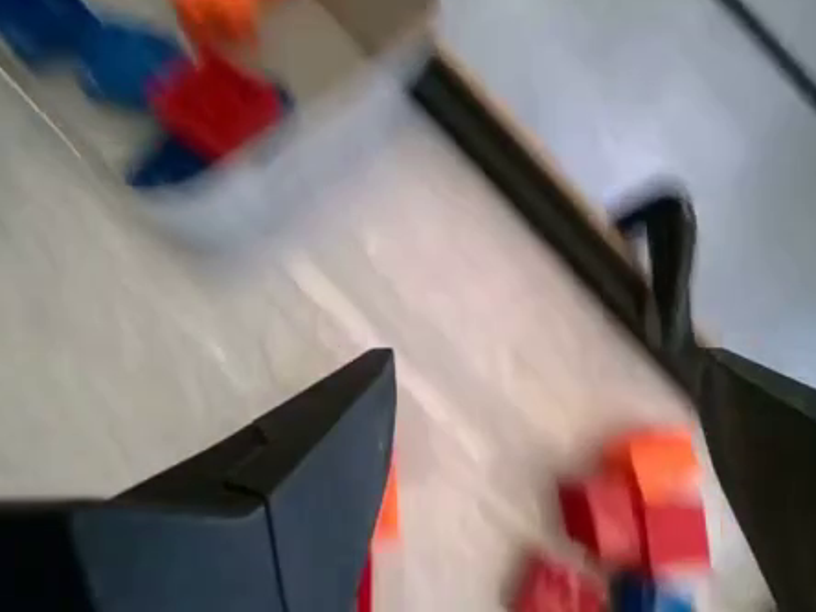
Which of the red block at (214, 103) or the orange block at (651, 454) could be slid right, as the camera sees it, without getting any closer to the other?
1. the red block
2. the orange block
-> 2
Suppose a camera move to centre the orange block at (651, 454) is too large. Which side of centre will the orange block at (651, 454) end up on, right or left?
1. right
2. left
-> 2
